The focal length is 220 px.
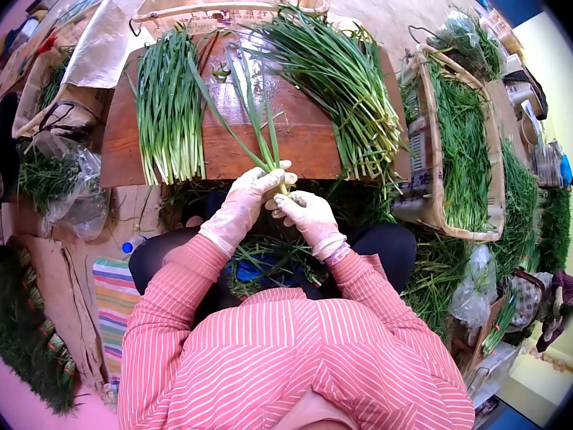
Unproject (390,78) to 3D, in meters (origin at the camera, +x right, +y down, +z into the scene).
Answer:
(0.286, -0.371, 0.464)

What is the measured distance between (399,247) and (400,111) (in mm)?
343

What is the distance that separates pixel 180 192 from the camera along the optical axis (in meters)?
0.733

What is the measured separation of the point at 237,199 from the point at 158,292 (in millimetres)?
178

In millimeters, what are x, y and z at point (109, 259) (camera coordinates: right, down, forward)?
(-728, 182, 675)

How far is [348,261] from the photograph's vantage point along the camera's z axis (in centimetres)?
32.5

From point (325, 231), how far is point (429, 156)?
18.06 inches

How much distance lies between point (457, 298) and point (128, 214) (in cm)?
159.7

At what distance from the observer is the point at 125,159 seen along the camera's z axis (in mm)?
401

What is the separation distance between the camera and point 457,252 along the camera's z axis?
819 mm

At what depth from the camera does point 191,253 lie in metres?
0.287

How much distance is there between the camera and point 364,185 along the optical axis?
0.753 m

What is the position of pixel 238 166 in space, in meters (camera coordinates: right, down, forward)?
(-0.098, -0.100, 0.433)

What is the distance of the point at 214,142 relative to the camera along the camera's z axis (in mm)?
424

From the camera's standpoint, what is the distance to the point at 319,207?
0.354 meters

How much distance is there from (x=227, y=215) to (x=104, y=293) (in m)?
0.881

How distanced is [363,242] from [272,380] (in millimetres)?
322

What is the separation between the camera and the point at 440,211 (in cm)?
48.5
